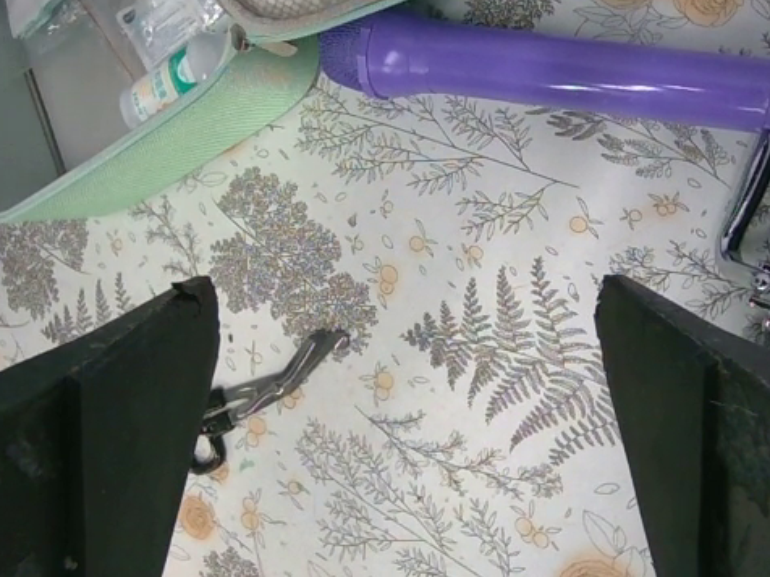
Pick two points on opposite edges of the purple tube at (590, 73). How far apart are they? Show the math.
True size ≈ 3.1 cm
Endpoints: (587, 109), (593, 40)
Size in pixels = √((593 − 587)² + (109 − 40)²) = 69 px
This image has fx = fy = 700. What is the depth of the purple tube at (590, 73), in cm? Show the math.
Distance from the camera = focal length × true size / size in pixels = 700 × 3.1 / 69 = 31.4 cm
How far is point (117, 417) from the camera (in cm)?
9.8
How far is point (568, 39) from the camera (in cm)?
31.8
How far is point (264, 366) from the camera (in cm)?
42.6
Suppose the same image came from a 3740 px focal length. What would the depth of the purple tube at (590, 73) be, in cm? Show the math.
Distance from the camera = focal length × true size / size in pixels = 3740 × 3.1 / 69 = 168.0 cm
